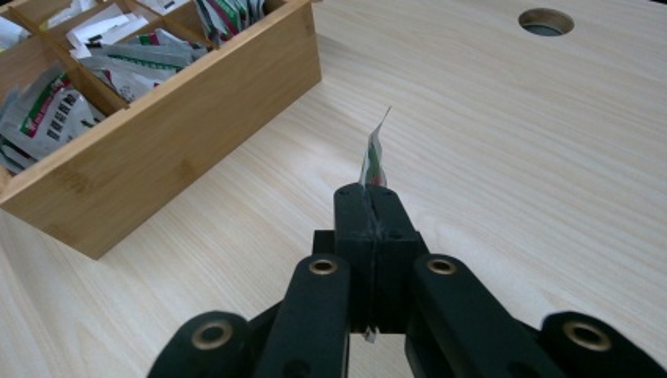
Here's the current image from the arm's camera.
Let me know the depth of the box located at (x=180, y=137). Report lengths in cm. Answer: 23.2cm
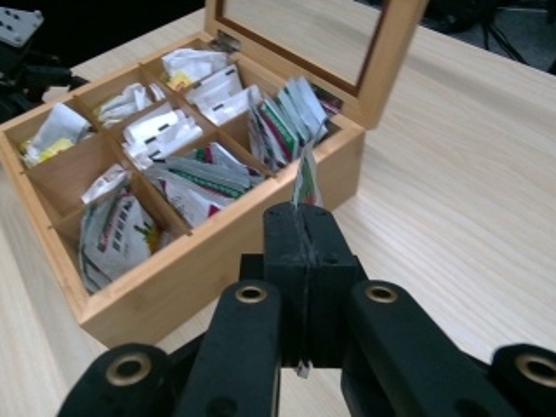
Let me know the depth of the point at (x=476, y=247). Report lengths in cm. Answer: 30.1cm
